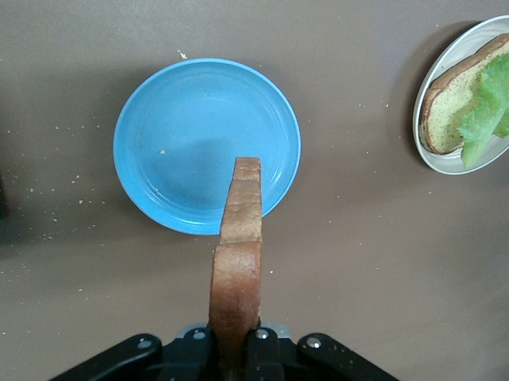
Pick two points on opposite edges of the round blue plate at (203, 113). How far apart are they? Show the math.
Actual size ~ 19.3 cm
Edge pixels: (120, 179), (292, 110)
Size in pixels = sqrt((292 - 120)**2 + (179 - 110)**2) = 185 px
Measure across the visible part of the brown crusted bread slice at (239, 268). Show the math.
Actual size ~ 1.9 cm
Edge pixels: (212, 267), (260, 269)
Size in pixels = sqrt((260 - 212)**2 + (269 - 267)**2) = 48 px
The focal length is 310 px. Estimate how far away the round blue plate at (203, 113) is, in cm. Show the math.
Distance from the camera = focal length * actual size / size in pixels = 310 * 19.3 / 185 = 32.3 cm
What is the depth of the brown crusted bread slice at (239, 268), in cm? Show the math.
Distance from the camera = focal length * actual size / size in pixels = 310 * 1.9 / 48 = 12.3 cm
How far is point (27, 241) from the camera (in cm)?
34.4
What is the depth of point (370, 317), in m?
0.573
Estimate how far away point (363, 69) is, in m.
0.357
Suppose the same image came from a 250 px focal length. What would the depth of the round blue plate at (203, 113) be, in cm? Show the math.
Distance from the camera = focal length * actual size / size in pixels = 250 * 19.3 / 185 = 26.1 cm
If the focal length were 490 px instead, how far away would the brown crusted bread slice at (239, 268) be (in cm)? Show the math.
Distance from the camera = focal length * actual size / size in pixels = 490 * 1.9 / 48 = 19.4 cm
